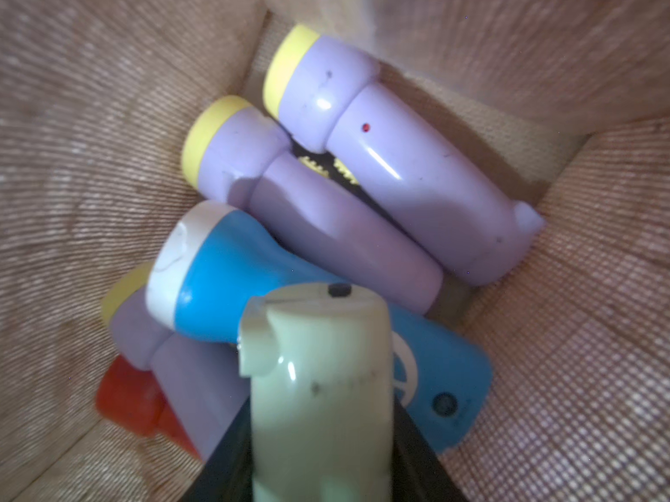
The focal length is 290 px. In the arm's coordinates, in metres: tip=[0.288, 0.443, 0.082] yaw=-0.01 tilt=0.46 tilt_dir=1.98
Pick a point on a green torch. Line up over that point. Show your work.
Green torch: pixel (317, 366)
Going straight down, the gripper lands at: (323, 408)
Gap right in the image ~ 0.005 m (measured parallel to the ground, though from here the point appears left of the landing spot)
Gap up in the image ~ 0.025 m
Image right, in the arm's axes = (cos(yaw), sin(yaw)) = (cos(-0.01), sin(-0.01)) = (1.000, -0.010)
Image up, in the arm's axes = (-sin(yaw), cos(yaw)) = (0.010, 1.000)
Move = gap right * image right + gap up * image up = 0.005 * (1.000, -0.010) + 0.025 * (0.010, 1.000) = (0.005, 0.025) m
Goal = tip + move = (0.288, 0.443) + (0.005, 0.025) = (0.293, 0.468) m
Distance to move = sqrt(0.005**2 + 0.025**2) = 0.025 m
Lined up already (within 0.02 m)? 0.025 >= 0.02, so no
